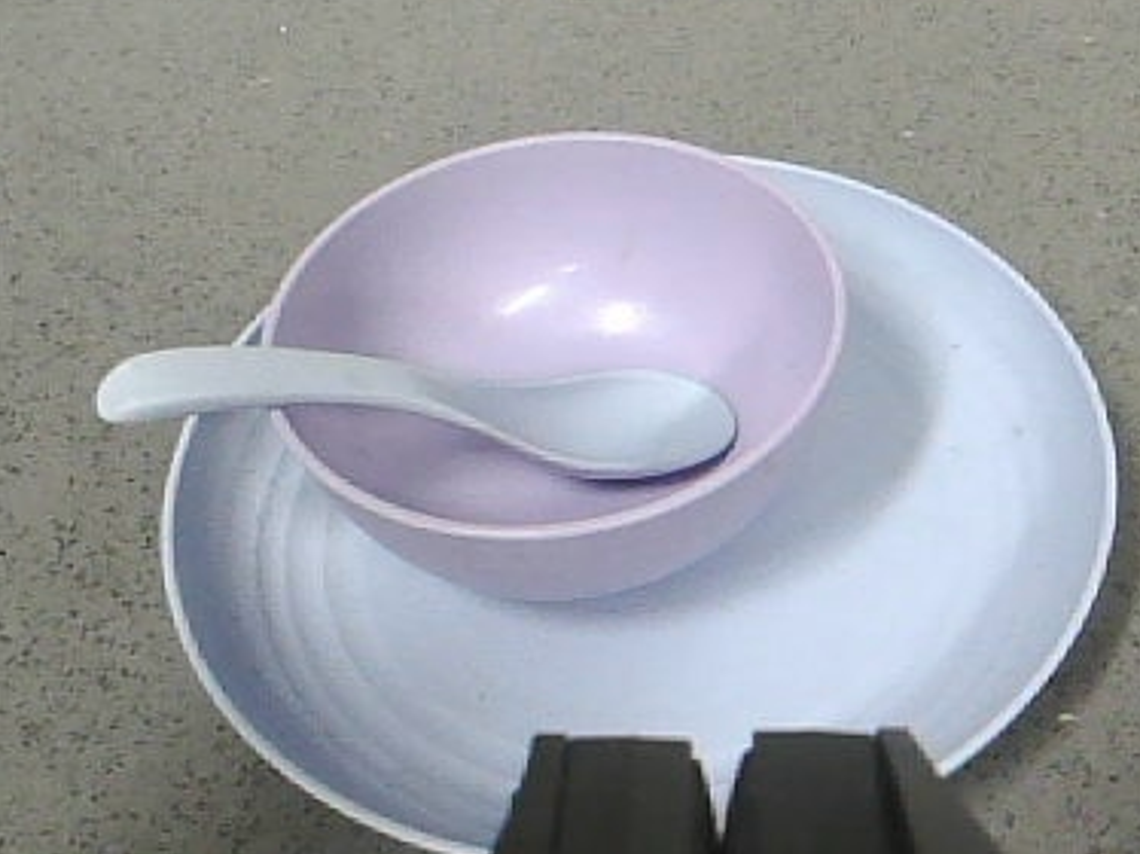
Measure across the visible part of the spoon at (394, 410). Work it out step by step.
Actual size: about 14.8 cm
Opposite edges: (99, 392), (735, 431)
Size in pixels = sqrt((735 - 99)^2 + (431 - 392)^2) = 637 px
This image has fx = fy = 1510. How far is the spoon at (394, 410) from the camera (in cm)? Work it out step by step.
Distance from the camera = focal length * actual size / size in pixels = 1510 * 14.8 / 637 = 35.1 cm
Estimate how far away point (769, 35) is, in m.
0.531
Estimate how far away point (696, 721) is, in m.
0.334
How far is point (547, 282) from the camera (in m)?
0.403
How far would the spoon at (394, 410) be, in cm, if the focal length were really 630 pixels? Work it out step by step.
Distance from the camera = focal length * actual size / size in pixels = 630 * 14.8 / 637 = 14.6 cm
